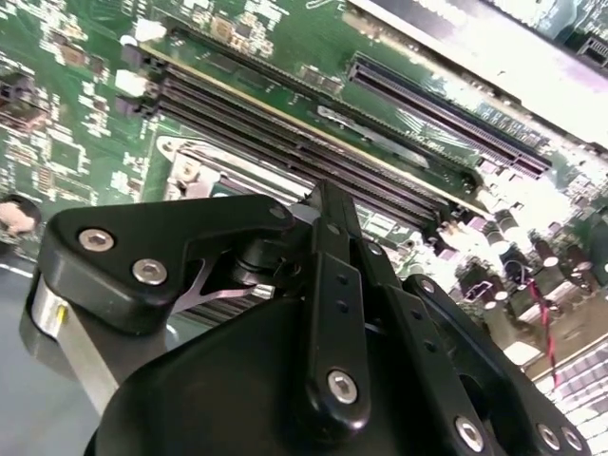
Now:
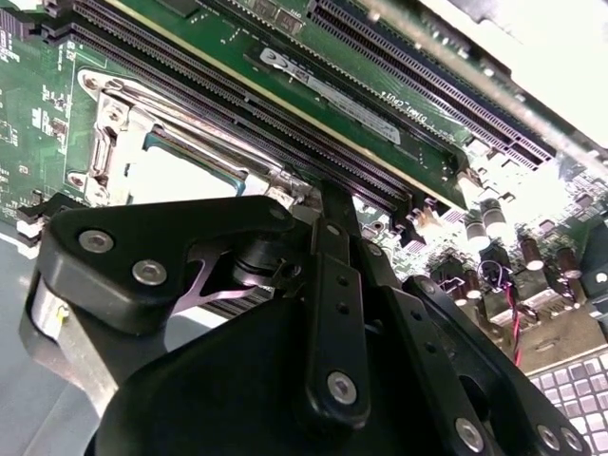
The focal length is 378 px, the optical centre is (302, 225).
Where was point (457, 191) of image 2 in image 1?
[478, 201]
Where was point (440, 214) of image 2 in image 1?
[465, 223]
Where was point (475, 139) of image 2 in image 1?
[484, 160]
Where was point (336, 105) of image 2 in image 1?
[377, 143]
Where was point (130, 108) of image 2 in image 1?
[200, 163]
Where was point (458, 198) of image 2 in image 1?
[480, 205]
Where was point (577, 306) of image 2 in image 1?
[593, 294]
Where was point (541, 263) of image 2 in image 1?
[555, 259]
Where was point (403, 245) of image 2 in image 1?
[436, 255]
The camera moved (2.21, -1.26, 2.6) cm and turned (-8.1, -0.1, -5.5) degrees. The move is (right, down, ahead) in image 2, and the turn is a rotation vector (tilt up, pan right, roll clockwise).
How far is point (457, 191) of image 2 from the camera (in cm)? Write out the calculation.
Same point in image 1: (478, 201)
Lens distortion: small
Corrected for the turn = (478, 201) rotated by (8.1, 0.1, 5.5) degrees = (486, 164)
Parallax in x = 486 − 457 = 29 px
Pixels from centre = 486 − 302 = 184 px
Depth = (focal length × move right − pixels from centre × move ahead) ÷ parallax = (378 × 2.21 − 184 × 2.6) ÷ 29 = (835.38 − 478.4) ÷ 29 = 356.98 ÷ 29 = 12.3 cm
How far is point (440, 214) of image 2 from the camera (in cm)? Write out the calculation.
Same point in image 1: (465, 223)
Lens distortion: small
Corrected for the turn = (465, 223) rotated by (8.1, 0.1, 5.5) degrees = (469, 185)
Parallax in x = 469 − 440 = 29 px
Pixels from centre = 469 − 302 = 167 px
Depth = (focal length × move right − pixels from centre × move ahead) ÷ parallax = (378 × 2.21 − 167 × 2.6) ÷ 29 = (835.38 − 434.2) ÷ 29 = 401.18 ÷ 29 = 13.8 cm
